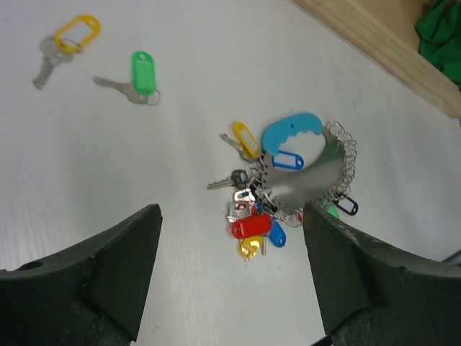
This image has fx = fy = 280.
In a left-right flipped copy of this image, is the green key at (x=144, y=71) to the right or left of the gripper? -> right
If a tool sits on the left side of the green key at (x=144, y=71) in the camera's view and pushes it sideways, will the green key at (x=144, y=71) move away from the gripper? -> no
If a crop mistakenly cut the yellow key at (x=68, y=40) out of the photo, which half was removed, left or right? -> left
